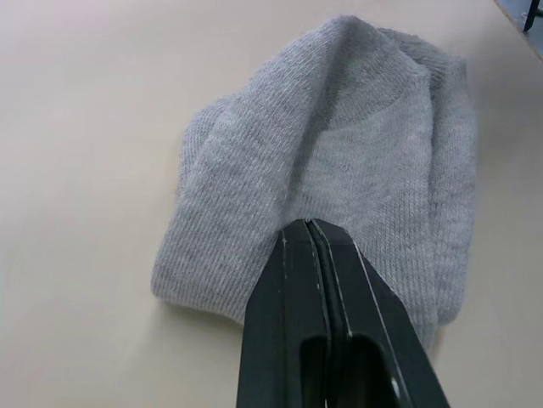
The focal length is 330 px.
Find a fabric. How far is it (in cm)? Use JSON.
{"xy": [351, 132], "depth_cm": 11.9}
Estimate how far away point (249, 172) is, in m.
0.095
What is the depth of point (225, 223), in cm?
9.0
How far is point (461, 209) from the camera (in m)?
0.095
